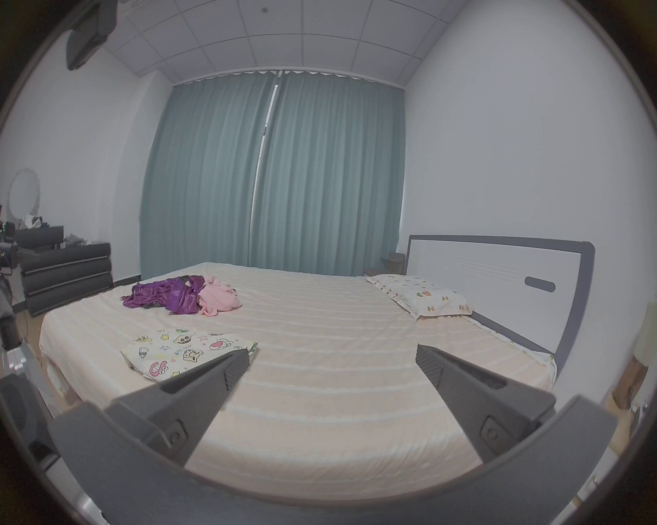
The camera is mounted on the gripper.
As far as I can tell, pixel (252, 223) is 1.78 m from the camera.
From the viewpoint of this photo, pixel (427, 111) is 1.28 m away.
Pixel (326, 118) sits 1.67 m from the camera.
Seen from the camera, pixel (221, 279) lies at a depth of 1.08 m.
